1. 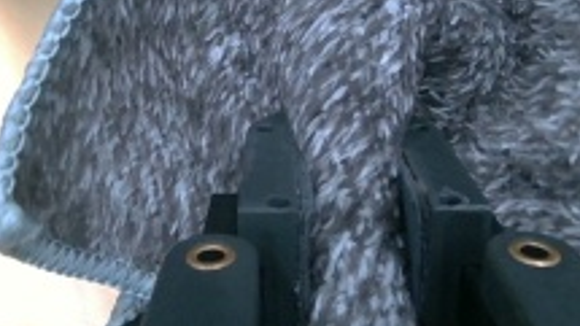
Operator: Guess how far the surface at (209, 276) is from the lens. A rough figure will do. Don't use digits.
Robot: Six centimetres
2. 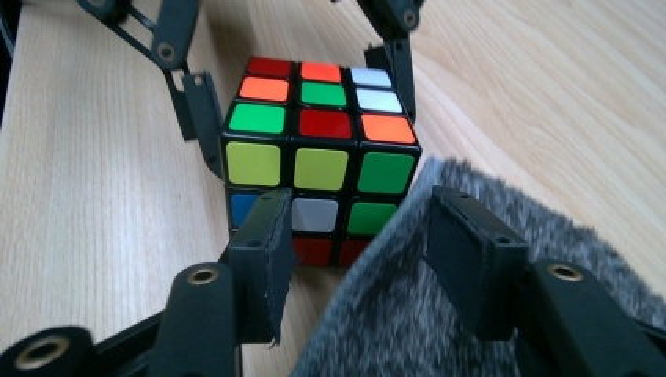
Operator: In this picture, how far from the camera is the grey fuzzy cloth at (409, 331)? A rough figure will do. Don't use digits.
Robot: Eleven centimetres
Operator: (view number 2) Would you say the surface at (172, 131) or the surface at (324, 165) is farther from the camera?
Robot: The surface at (172, 131)
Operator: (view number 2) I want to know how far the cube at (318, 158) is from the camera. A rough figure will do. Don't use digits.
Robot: Nine centimetres
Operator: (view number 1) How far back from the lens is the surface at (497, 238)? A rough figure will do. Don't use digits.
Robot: Seven centimetres
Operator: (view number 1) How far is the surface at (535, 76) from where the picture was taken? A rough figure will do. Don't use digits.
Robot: Twelve centimetres
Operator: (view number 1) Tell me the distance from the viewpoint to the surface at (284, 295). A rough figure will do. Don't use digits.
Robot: Eight centimetres
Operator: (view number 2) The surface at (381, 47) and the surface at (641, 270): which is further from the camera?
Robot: The surface at (641, 270)
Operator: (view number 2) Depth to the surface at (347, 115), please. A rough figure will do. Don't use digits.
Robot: Nine centimetres
